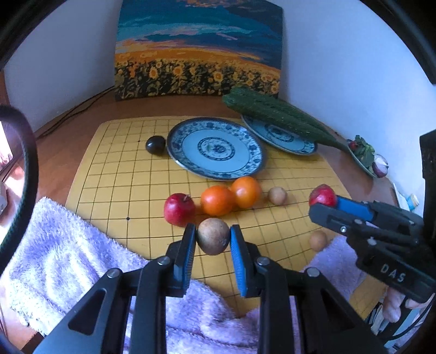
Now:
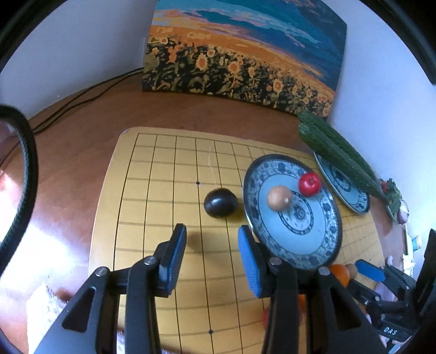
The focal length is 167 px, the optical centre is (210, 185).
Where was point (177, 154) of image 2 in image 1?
[130, 130]
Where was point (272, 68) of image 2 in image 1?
[209, 63]
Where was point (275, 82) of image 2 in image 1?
[215, 74]
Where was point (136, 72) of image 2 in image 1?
[111, 88]
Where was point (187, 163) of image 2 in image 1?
[135, 133]
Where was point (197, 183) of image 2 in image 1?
[138, 141]
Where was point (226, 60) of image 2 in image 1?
[171, 67]
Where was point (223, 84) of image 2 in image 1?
[172, 85]
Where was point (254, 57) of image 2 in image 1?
[192, 59]
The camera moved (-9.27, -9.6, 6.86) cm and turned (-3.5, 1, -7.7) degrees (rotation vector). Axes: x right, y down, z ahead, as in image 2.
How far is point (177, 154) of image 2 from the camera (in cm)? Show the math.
Match in image 1: (130, 130)
Lens distortion: too large to triangulate
Depth by eye ≈ 17.7 cm
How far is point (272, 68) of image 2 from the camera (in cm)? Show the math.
Match in image 1: (209, 63)
Lens distortion: too large to triangulate
Depth by eye ≈ 26.8 cm
